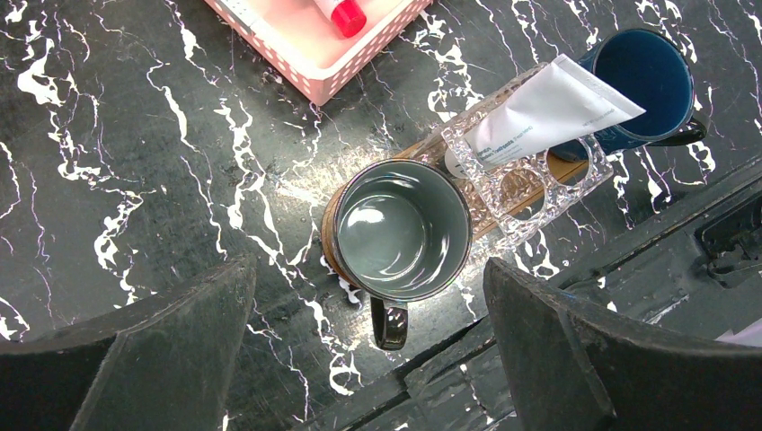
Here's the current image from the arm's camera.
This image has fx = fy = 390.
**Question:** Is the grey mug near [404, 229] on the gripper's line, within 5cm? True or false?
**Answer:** false

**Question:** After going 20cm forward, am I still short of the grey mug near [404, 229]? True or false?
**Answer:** false

